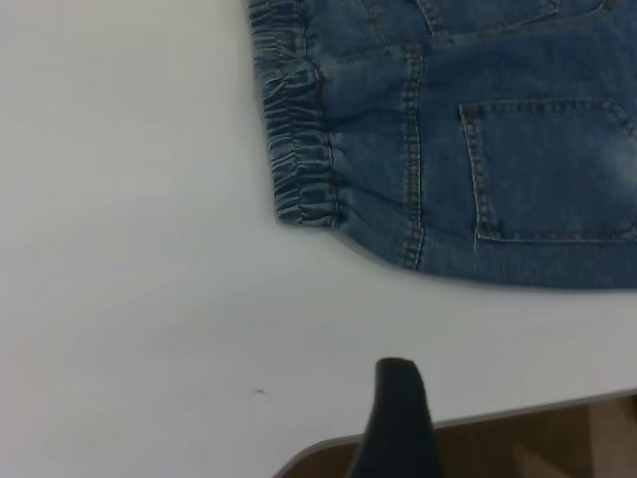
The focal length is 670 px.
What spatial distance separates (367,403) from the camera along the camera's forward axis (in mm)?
384

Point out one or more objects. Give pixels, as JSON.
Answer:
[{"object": "waistband", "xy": [297, 137]}]

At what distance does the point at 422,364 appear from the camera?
1.300 feet

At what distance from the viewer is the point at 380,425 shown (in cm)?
10.1

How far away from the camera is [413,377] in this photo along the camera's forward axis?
117 millimetres

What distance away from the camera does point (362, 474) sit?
0.086 m
